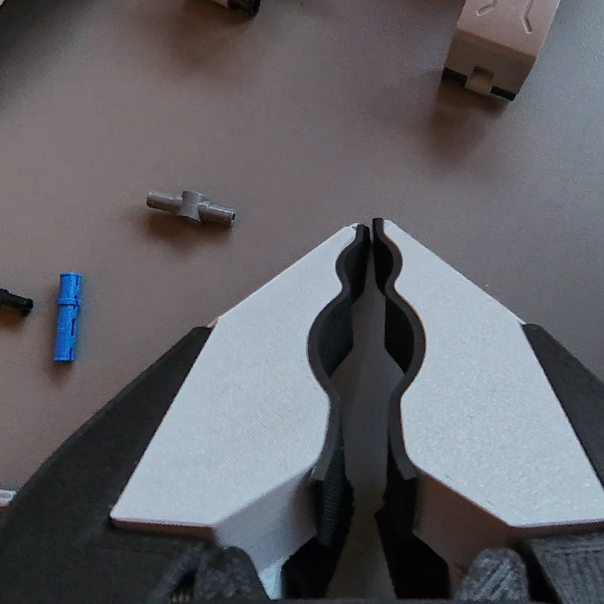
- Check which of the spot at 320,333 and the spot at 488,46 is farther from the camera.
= spot at 488,46
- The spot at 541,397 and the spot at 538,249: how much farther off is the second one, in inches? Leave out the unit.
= 2.8
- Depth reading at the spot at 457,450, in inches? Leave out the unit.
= 2.8
